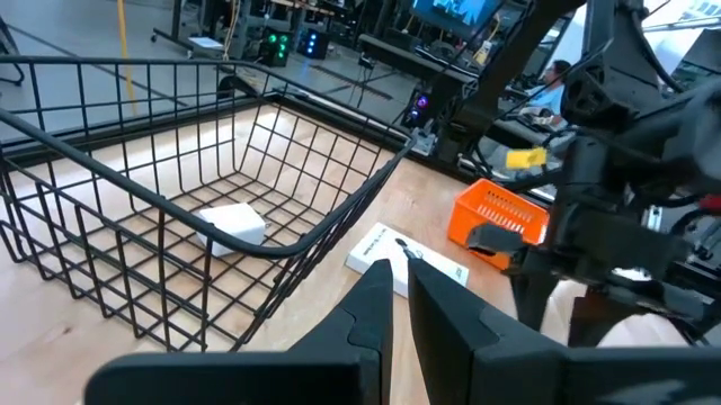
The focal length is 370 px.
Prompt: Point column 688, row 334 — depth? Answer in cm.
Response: Close to 47.1 cm.

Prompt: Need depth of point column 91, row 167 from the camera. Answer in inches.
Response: That's 5.8 in.

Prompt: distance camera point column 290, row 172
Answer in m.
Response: 0.486 m.

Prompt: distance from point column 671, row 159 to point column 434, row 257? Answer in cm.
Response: That's roughly 21.9 cm.

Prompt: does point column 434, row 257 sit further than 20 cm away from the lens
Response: yep

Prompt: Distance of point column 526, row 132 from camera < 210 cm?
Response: yep

